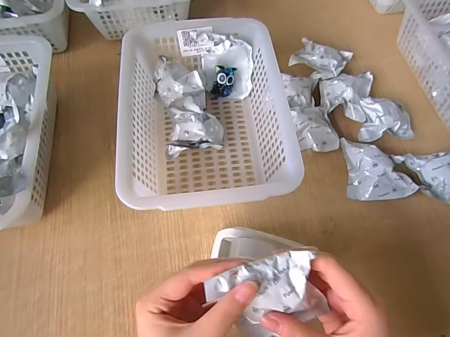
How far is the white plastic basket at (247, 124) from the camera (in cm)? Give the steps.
Edges: (209, 18), (209, 205)
Physical size ~ 24.3 cm
Size in pixels = 205 - 18 = 187 px
Focal length ~ 290 px
Distance = focal length * physical size / size in pixels = 290 * 24.3 / 187 = 37.7 cm
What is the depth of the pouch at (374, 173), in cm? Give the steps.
Edges: (347, 186), (419, 186)
Physical size ~ 9.3 cm
Size in pixels = 419 - 347 = 72 px
Distance = focal length * physical size / size in pixels = 290 * 9.3 / 72 = 37.5 cm
